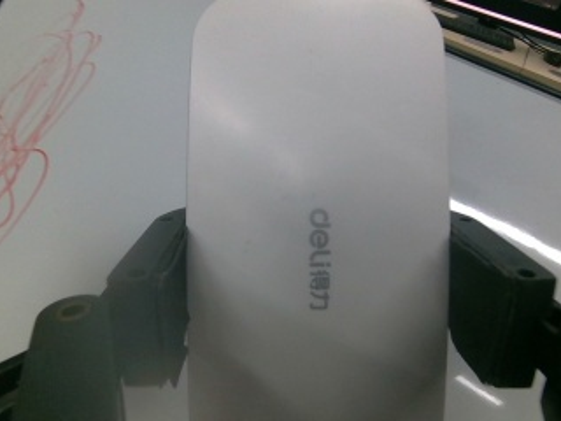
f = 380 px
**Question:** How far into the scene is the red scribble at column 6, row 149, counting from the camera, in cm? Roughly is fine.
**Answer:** 23 centimetres

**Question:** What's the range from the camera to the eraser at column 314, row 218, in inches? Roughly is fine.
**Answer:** 3 inches

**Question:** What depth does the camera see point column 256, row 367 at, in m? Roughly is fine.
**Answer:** 0.08 metres

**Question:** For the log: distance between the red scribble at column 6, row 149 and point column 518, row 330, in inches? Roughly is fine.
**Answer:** 11 inches

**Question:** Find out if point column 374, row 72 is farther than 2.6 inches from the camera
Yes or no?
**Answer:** yes

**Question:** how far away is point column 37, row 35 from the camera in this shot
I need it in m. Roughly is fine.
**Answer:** 0.24 metres

